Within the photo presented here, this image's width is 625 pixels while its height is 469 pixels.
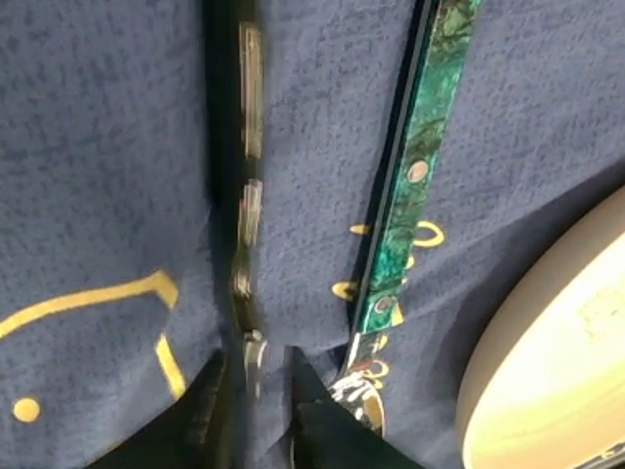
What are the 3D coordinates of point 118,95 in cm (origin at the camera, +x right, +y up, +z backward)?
(-3.6, 2.6, -12.0)

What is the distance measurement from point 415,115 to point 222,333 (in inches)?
3.06

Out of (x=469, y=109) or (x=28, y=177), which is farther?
(x=469, y=109)

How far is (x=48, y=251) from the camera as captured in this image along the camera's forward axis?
13.2cm

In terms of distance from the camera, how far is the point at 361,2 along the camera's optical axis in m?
0.136

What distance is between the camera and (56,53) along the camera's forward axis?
0.110m

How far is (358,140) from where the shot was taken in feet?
0.522

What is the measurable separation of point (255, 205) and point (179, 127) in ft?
0.097

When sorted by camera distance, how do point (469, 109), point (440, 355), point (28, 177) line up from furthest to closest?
point (440, 355) > point (469, 109) > point (28, 177)

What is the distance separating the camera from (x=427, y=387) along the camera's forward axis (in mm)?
261

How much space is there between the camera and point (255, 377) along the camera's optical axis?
0.639 ft

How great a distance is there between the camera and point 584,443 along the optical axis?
1.123 ft

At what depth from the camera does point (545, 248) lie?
0.767 feet

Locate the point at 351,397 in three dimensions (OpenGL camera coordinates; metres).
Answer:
(0.007, -0.028, -0.108)

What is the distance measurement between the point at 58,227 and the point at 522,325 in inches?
6.33

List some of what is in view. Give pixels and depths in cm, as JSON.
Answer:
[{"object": "knife", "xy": [251, 81], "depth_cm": 13.1}]

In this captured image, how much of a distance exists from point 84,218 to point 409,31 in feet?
0.268

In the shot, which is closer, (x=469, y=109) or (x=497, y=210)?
(x=469, y=109)
